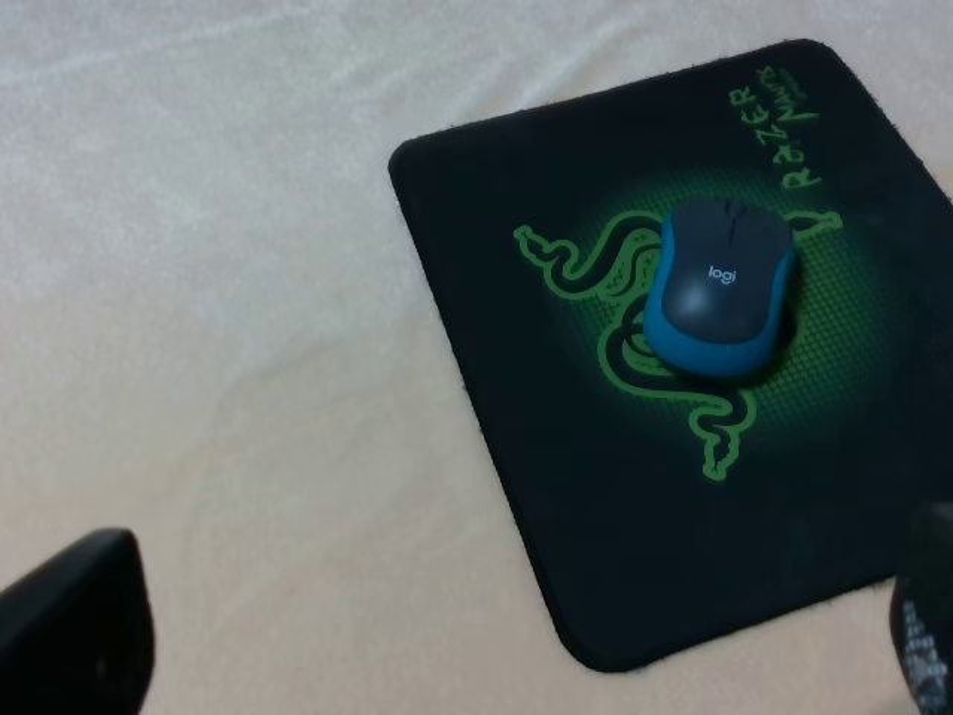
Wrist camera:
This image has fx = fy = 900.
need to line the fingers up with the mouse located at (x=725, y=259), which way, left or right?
right
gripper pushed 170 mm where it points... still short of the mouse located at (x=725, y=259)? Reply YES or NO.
YES
